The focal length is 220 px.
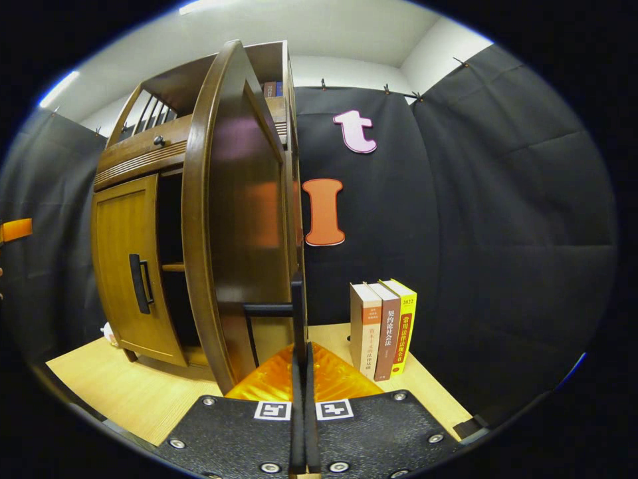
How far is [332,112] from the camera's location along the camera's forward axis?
0.945 metres

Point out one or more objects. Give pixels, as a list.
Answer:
- light wooden floor (138, 392)

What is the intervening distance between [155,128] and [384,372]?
37.13 inches

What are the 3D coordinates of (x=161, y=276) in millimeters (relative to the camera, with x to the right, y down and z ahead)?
(-346, 92, 371)

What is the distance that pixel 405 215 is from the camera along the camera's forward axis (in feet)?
3.090

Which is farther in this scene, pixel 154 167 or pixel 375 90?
pixel 375 90

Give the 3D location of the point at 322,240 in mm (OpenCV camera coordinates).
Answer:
(16, 5, 933)

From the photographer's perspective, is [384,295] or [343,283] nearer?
[384,295]

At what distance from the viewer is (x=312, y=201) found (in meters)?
0.926

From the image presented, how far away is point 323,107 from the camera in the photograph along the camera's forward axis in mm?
944

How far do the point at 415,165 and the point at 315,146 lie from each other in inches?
20.02

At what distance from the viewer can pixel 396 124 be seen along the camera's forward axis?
955mm

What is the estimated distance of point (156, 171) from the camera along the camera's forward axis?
0.348 metres

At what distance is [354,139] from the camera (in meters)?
0.943

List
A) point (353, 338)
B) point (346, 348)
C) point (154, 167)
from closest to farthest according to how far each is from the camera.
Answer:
point (154, 167), point (353, 338), point (346, 348)

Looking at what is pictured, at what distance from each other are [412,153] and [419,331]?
3.426 feet

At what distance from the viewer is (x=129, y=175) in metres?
0.336

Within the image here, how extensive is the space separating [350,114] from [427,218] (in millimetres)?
719
